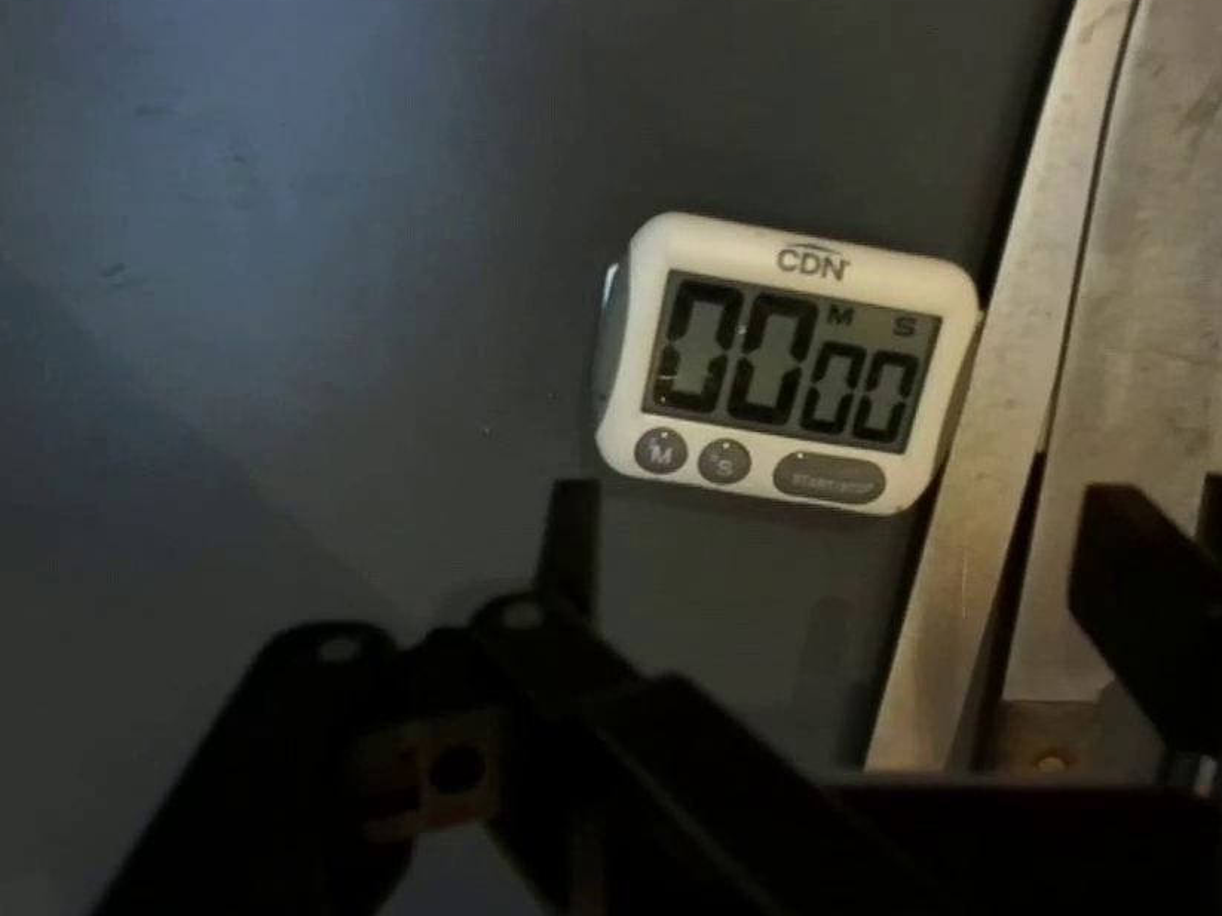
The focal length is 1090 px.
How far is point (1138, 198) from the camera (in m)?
0.25
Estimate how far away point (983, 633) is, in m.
0.29
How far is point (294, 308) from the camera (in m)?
0.26
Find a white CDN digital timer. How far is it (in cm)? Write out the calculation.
Position in the image: (786, 245)
Edges: (599, 335), (960, 400)
Apparent span = sqrt((960 - 599)**2 + (400 - 335)**2) = 367 px
True span ~ 8.4 cm
Depth = focal length * true span / apparent span = 1090 * 8.4 / 367 = 24.9 cm
